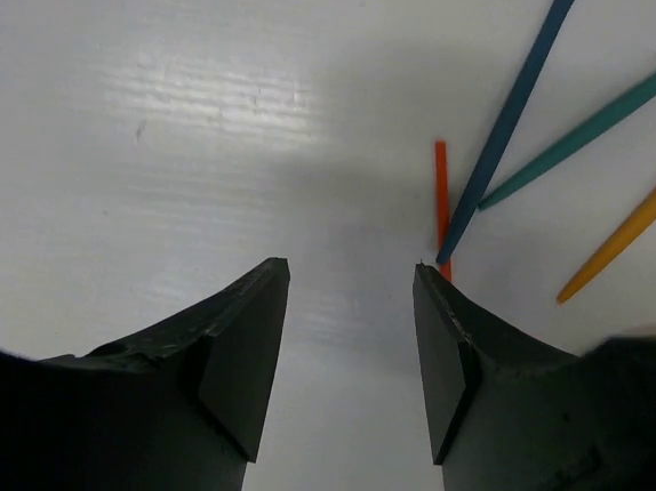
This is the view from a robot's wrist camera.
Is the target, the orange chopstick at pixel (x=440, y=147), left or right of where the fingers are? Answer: right
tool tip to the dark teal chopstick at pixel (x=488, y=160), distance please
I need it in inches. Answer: approx. 3.4 inches
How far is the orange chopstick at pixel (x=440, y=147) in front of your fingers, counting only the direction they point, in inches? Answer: approx. 2.6 inches
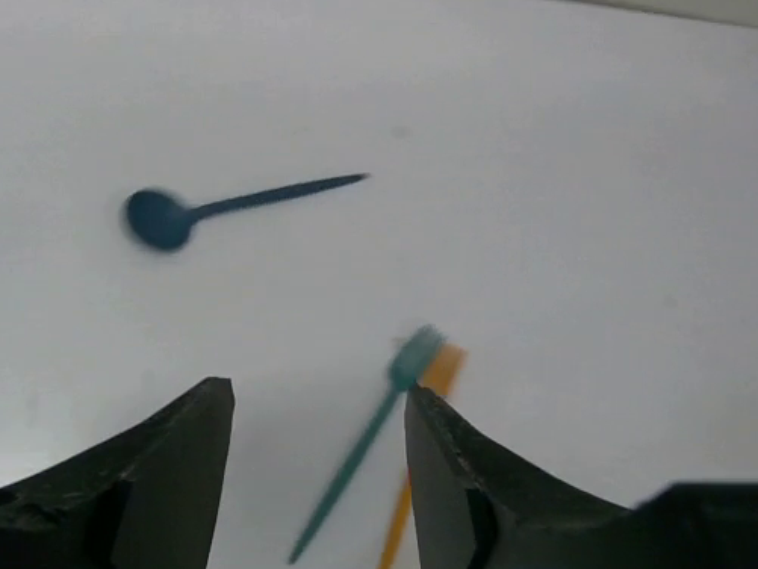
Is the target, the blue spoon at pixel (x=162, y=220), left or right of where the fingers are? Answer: left
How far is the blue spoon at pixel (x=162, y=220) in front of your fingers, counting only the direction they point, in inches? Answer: approx. 8.0 inches
